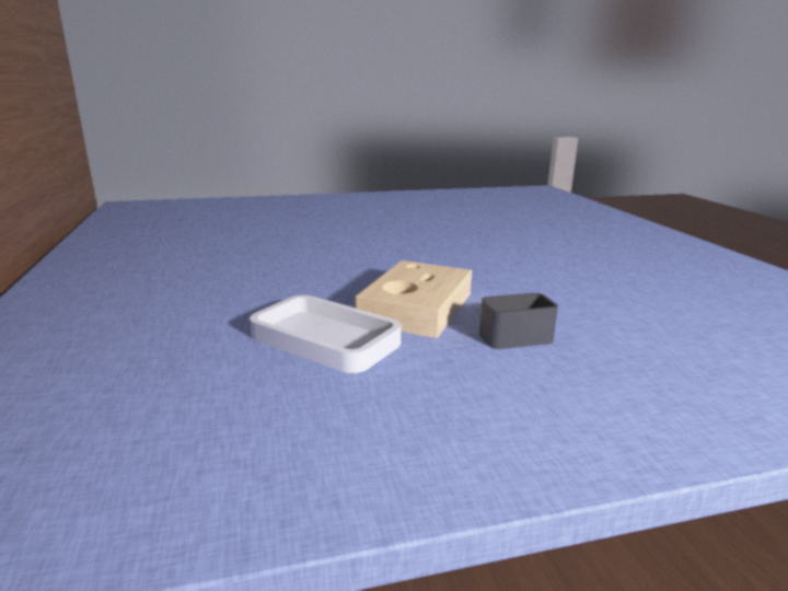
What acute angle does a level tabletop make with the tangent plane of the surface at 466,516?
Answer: 0°.
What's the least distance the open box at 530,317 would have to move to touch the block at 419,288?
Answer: 3.9 cm.
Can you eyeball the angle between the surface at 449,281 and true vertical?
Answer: 90°.
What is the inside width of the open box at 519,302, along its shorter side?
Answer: 3.7 cm.
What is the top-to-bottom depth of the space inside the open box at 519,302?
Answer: 3.8 cm.
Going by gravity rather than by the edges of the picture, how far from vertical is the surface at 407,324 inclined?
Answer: 0°.
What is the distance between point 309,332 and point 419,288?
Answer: 13.6 cm.
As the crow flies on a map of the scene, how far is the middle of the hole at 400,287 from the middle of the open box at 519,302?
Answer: 13.8 cm.
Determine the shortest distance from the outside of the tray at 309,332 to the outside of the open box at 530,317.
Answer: 8.8 cm.
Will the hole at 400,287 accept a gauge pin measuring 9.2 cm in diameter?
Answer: No.
